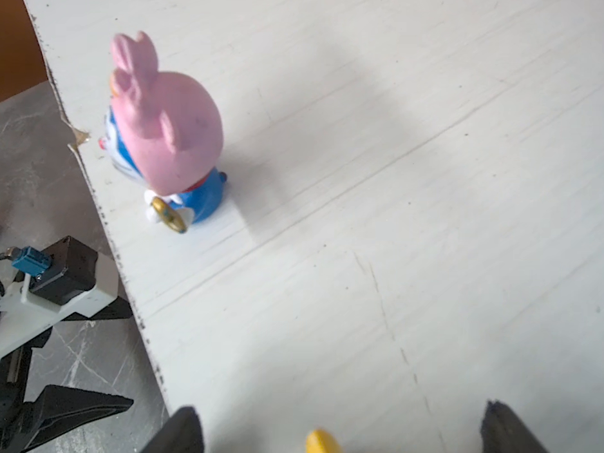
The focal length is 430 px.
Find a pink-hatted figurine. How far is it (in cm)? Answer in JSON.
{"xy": [163, 120], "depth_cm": 9.4}
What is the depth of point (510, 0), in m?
0.175
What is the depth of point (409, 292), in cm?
11.7
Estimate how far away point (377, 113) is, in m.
0.149
